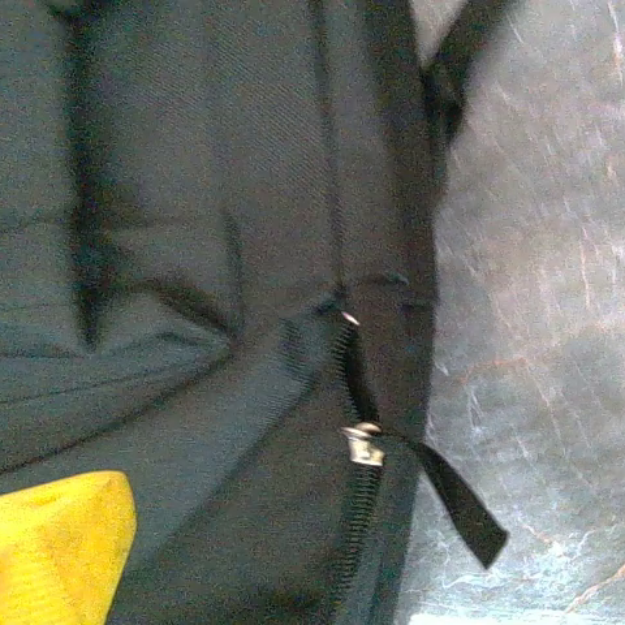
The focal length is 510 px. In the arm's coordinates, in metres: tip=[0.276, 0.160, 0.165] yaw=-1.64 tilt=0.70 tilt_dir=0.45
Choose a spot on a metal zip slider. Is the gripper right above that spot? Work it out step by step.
Metal zip slider: pixel (363, 443)
Going straight down, the gripper lands at: (445, 468)
Offset right in the picture ≈ -0.027 m
Offset up in the picture ≈ 0.003 m
Picture right, in the arm's axes = (cos(yaw), sin(yaw)) = (cos(-1.64), sin(-1.64)) = (-0.069, -0.998)
Picture up, in the arm's axes = (-sin(yaw), cos(yaw)) = (0.998, -0.069)
Move = offset right × picture right + offset up × picture up = -0.027 × (-0.069, -0.998) + 0.003 × (0.998, -0.069) = (0.005, 0.027) m
New position = tip + move = (0.276, 0.160) + (0.005, 0.027) = (0.281, 0.187) m
Distance to move = √(0.005² + 0.027²) = 0.027 m
Lined up (within 0.02 m)? 0.027 ≥ 0.02, so no
